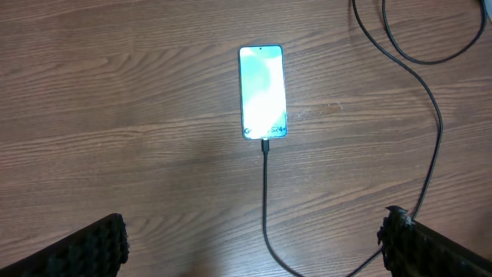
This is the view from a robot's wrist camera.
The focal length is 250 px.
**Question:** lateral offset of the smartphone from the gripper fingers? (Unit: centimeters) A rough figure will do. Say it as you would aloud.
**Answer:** Right three centimetres.

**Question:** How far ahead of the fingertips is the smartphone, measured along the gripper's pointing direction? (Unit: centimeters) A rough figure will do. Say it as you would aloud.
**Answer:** Thirty-five centimetres.

